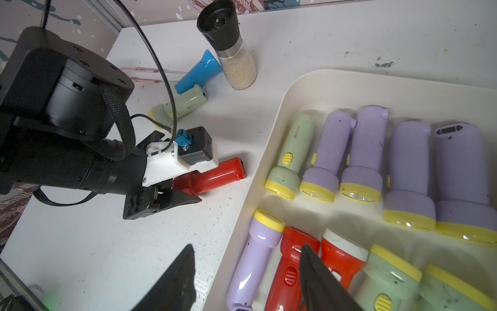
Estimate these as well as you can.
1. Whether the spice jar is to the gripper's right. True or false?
False.
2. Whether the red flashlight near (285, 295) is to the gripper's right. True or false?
True.
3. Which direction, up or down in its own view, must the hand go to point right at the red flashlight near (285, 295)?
Down.
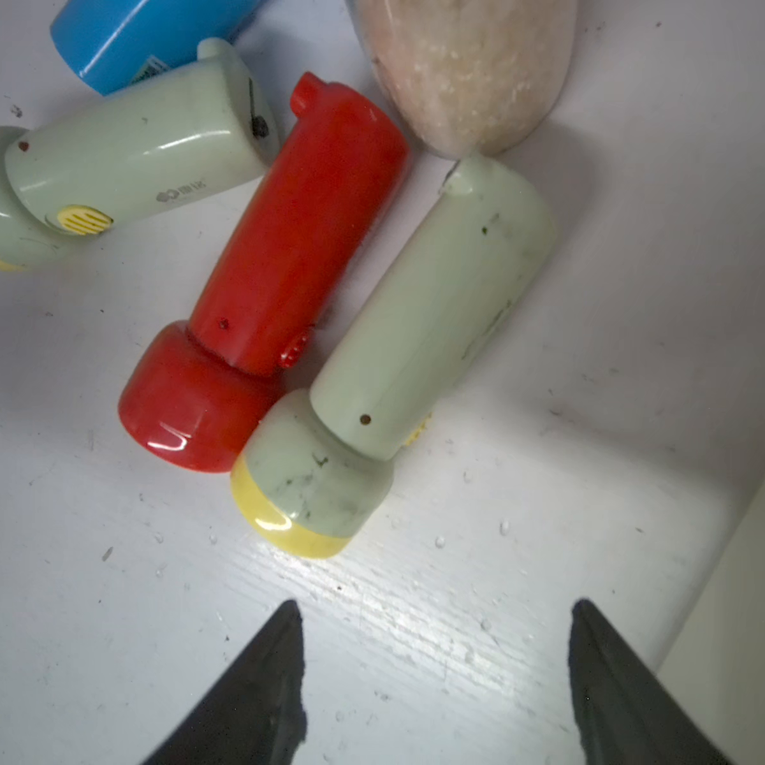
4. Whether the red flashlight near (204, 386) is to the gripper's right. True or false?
False.
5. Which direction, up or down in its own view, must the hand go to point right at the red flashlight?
Up.
